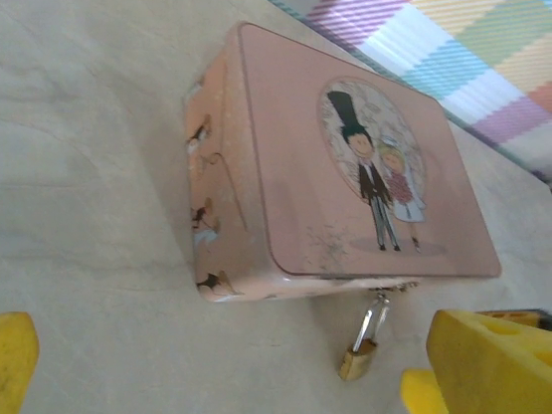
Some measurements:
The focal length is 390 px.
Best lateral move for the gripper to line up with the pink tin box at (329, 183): right.
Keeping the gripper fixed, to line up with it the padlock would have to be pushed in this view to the left.
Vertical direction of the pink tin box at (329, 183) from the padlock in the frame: up
